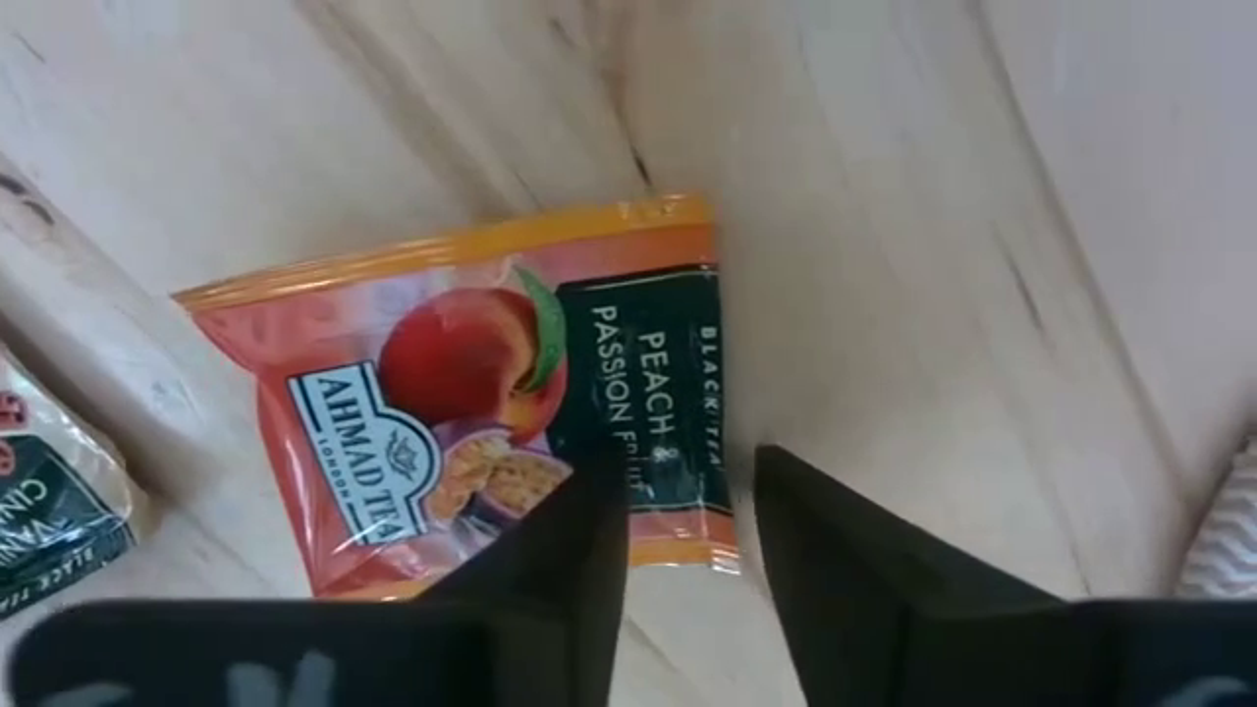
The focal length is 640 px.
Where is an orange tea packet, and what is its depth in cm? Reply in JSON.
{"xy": [464, 352], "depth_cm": 8.6}
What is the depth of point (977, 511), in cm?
10.3
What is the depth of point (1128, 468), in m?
0.099
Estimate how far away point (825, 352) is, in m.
0.093
